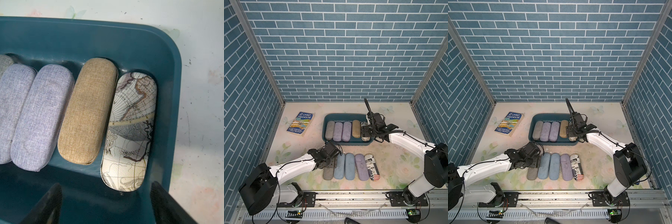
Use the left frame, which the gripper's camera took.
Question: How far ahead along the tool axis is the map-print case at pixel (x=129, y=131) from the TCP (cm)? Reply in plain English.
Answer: Depth-wise, along the approach, the map-print case at pixel (x=129, y=131) lies in front of the fingers by 8.1 cm.

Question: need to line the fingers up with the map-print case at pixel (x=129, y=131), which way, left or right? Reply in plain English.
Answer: The side of the gripper that the map-print case at pixel (x=129, y=131) is on is the right.

